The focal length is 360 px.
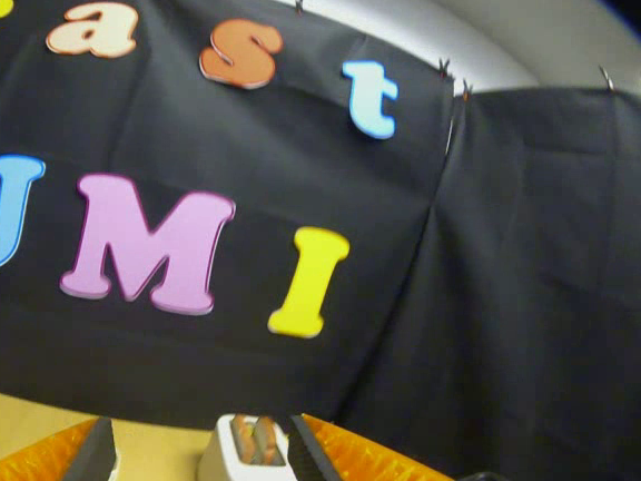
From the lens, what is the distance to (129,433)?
2.065 feet

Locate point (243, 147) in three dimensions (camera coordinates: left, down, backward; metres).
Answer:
(0.167, -0.251, -0.815)

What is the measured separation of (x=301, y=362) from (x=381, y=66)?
3.277 feet

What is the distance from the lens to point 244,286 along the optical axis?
2.775ft

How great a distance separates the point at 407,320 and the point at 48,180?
1.002 m

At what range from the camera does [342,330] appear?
98.4cm

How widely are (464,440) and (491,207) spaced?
0.677 meters

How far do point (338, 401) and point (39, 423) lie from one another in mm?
838

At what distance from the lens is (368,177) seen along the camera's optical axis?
3.151ft

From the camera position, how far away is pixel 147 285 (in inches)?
29.19

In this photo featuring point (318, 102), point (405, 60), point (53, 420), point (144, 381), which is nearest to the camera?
point (53, 420)

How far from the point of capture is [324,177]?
0.906 meters

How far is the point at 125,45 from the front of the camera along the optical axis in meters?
0.671

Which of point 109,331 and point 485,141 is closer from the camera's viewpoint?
point 109,331

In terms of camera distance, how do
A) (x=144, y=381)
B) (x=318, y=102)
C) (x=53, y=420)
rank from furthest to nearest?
(x=318, y=102) → (x=144, y=381) → (x=53, y=420)

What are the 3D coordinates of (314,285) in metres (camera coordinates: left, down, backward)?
(0.014, 0.129, -0.919)

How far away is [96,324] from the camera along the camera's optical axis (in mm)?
693

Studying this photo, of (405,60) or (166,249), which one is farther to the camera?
(405,60)

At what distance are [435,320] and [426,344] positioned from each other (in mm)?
81

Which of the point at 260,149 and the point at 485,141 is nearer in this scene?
the point at 260,149

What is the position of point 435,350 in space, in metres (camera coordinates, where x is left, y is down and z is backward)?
(-0.335, 0.323, -0.935)

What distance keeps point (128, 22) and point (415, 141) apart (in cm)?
84.7

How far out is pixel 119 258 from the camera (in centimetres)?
71.1
